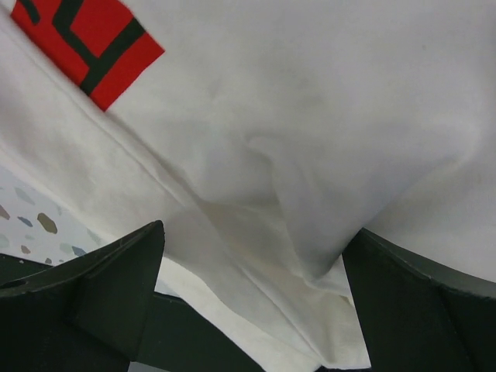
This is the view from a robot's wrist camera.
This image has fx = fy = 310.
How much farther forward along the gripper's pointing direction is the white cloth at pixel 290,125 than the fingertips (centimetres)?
Around 2.6 cm
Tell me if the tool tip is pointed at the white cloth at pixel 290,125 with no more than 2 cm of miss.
No
